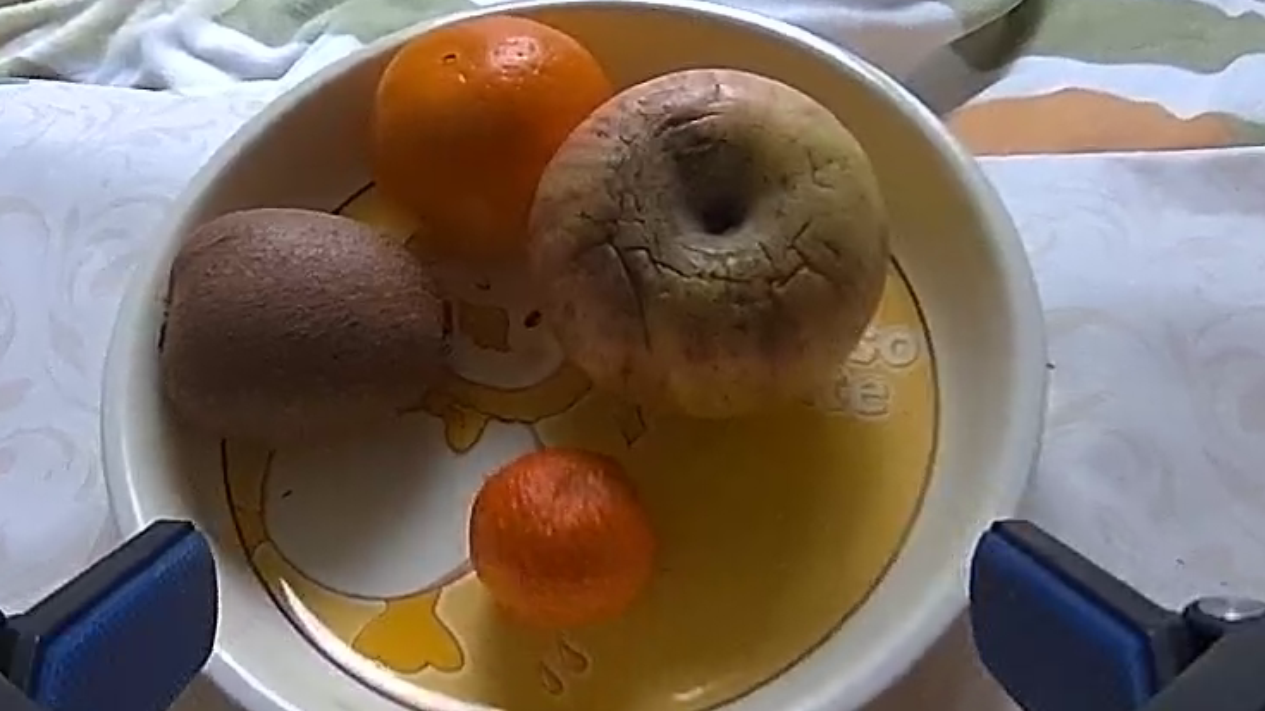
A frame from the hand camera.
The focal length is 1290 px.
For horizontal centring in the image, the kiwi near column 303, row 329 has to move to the right.
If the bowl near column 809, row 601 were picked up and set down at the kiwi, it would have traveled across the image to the left.
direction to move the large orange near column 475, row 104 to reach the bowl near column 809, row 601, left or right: right
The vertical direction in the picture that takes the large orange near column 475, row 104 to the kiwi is down.
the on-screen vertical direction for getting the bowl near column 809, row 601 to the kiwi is up
